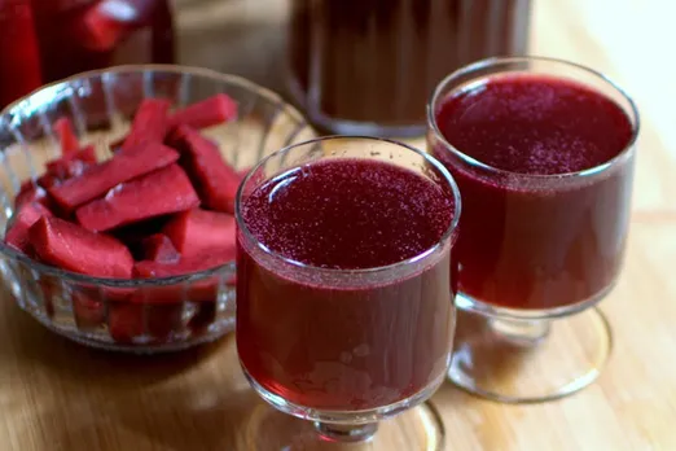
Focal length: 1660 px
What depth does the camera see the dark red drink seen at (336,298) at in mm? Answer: 522
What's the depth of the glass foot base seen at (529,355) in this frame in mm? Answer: 632
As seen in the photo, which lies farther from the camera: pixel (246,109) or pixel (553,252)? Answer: pixel (246,109)
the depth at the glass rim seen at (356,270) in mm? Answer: 516
